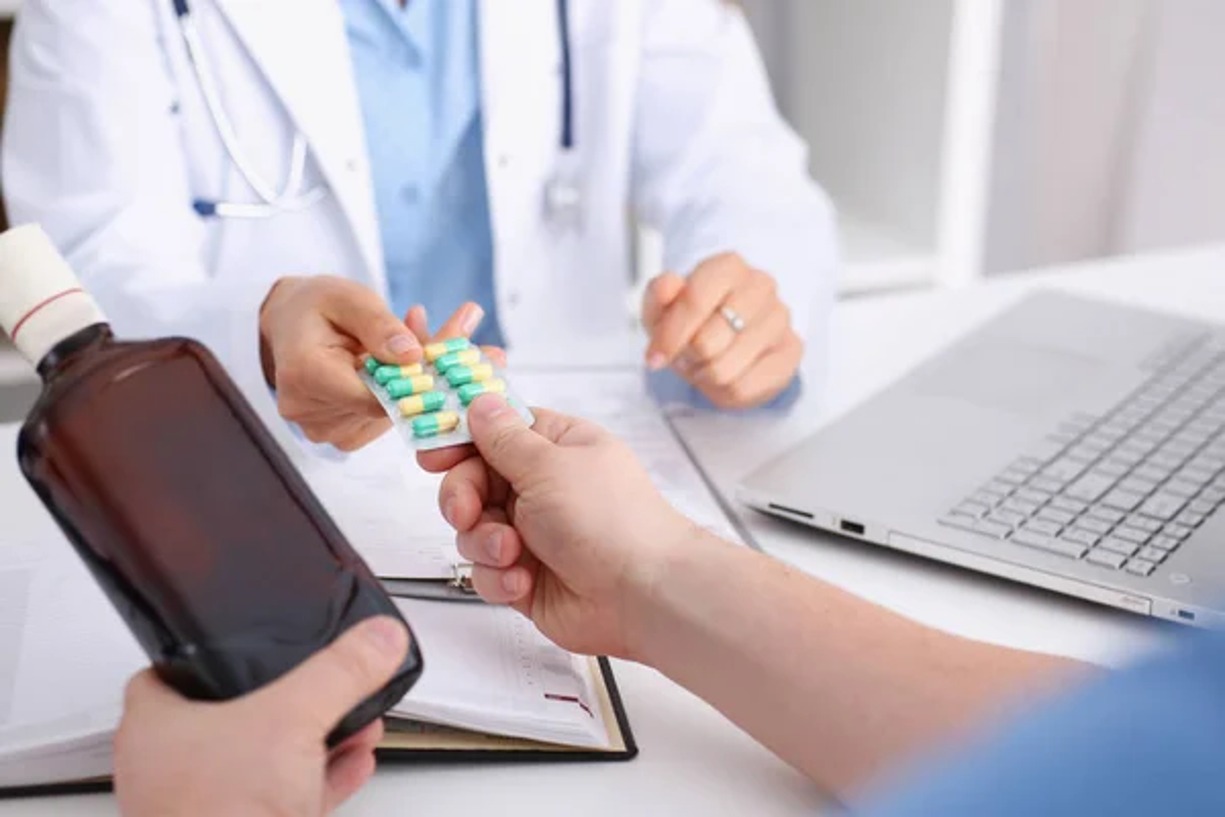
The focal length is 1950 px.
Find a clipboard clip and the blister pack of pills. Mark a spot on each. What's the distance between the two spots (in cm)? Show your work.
Clipboard clip: at (435, 587), depth ≈ 116.4 cm
Blister pack of pills: at (437, 393), depth ≈ 114.2 cm
Difference in the image plane ≈ 11.6 cm
Depth difference = 116.4 - 114.2 = 2.2 cm
Total distance = √(difference in the image plane² + depth difference²) = √(11.6² + 2.2²) = 11.8 cm
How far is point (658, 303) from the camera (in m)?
1.430
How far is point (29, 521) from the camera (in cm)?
128.5
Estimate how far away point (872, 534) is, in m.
1.242
